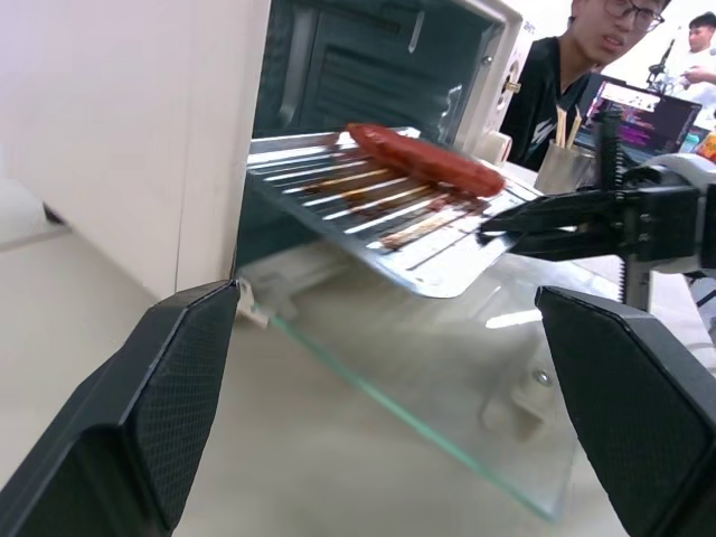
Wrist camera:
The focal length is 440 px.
As far as I can tell, the door at <449, 380> is 234 mm from the camera.
In the real scene, the spot at pixel <657, 329> and the door at <449, 380> are separated by 169 mm, point to point.
From the camera's viewpoint, the closer of the spot at pixel <220, 299> and the spot at pixel <445, 394> is the spot at pixel <220, 299>.
As the crow flies, the spot at pixel <445, 394> to the spot at pixel <220, 299> is 165 mm.
The distance of the spot at pixel <601, 341> from the spot at pixel <480, 130> is about 359 mm.
The segment joining the spot at pixel <347, 218> and the spot at pixel <333, 201> has a length of 20 mm.
